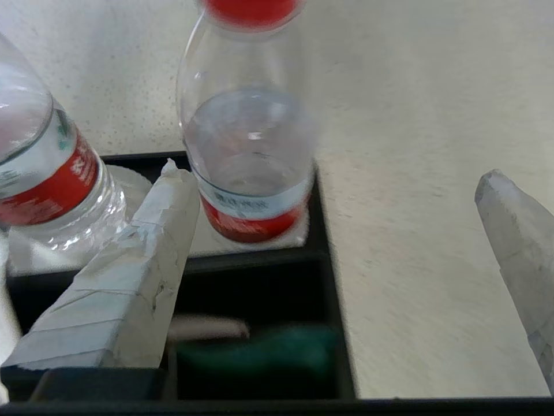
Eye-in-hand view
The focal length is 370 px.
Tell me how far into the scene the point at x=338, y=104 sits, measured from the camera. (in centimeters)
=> Approximately 31.7 cm.
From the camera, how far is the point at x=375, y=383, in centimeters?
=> Close to 22.3 cm.
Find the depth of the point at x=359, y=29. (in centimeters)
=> About 36.0 cm.
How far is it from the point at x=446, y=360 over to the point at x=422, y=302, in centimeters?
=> About 3.8 cm.
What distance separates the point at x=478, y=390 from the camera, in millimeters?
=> The camera is 222 mm from the point at x=478, y=390.
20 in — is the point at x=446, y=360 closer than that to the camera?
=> yes
